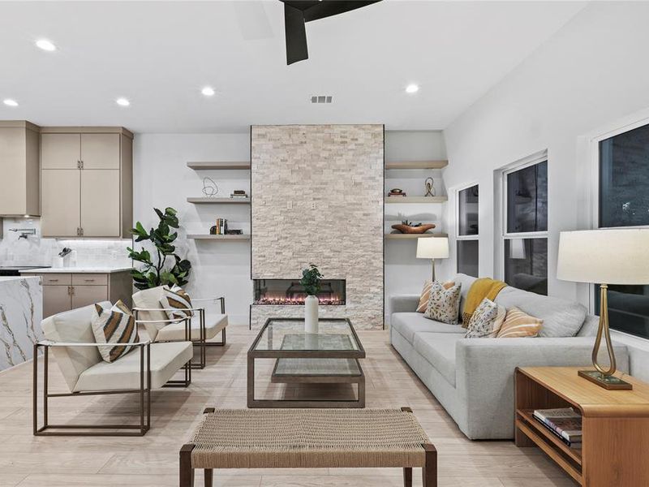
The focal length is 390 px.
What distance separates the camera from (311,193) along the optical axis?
5.56 metres

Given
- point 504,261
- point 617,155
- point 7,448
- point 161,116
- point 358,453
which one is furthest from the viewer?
point 161,116

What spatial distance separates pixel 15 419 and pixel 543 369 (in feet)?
11.4

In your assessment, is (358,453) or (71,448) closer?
(358,453)

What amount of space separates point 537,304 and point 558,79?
1.80 m

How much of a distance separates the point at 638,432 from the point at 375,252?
3966mm

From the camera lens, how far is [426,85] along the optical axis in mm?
4217

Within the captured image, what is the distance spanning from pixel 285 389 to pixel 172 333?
131cm

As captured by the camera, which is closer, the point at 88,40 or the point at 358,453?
the point at 358,453

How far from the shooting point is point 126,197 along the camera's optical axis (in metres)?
5.76

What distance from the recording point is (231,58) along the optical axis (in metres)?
3.54

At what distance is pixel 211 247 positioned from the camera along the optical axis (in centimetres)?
597

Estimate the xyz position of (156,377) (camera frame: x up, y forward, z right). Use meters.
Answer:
(-0.89, 2.53, -1.11)

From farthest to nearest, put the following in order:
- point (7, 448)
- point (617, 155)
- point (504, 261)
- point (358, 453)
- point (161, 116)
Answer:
point (161, 116), point (504, 261), point (617, 155), point (7, 448), point (358, 453)

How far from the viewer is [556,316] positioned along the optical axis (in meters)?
2.65

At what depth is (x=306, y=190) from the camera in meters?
5.56

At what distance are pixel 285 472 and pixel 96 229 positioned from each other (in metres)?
4.90

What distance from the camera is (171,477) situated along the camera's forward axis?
202cm

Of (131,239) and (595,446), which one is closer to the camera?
(595,446)

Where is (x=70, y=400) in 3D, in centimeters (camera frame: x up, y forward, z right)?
(-123, 297, -199)

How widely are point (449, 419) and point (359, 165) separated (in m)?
3.70

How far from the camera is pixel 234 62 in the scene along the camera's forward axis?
3.62 meters

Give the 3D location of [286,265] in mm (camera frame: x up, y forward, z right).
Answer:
(-323, 5592, -550)
